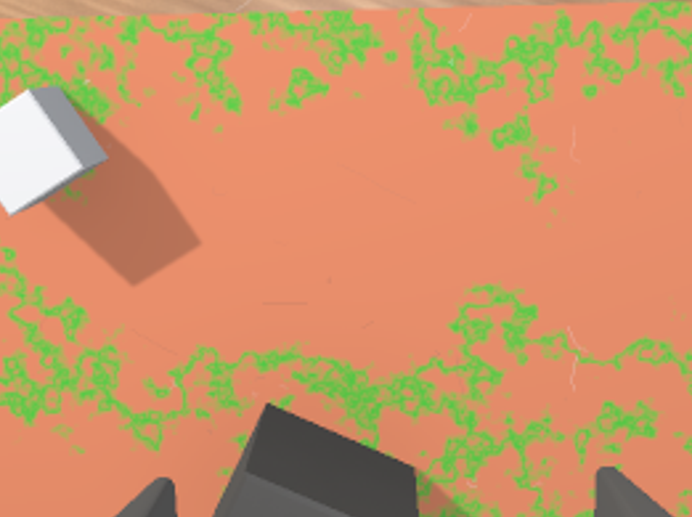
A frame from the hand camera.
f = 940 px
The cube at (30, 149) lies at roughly 9.5 inches from the camera.
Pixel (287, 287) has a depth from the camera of 10.7 inches.
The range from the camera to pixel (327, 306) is 10.7 inches.
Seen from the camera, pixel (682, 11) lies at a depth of 9.9 inches.
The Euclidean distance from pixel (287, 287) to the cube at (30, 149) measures 3.1 inches.
